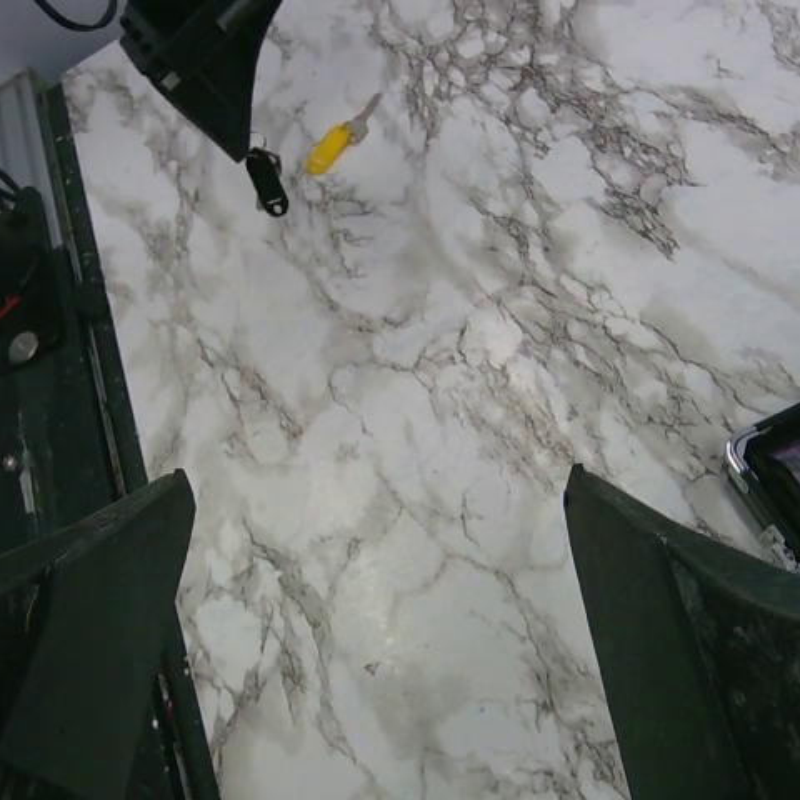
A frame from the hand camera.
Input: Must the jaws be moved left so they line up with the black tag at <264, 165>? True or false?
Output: true
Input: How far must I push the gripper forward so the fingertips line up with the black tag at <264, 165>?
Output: The fingertips would draw level with the black tag at <264, 165> after a forward move of 13.5in.
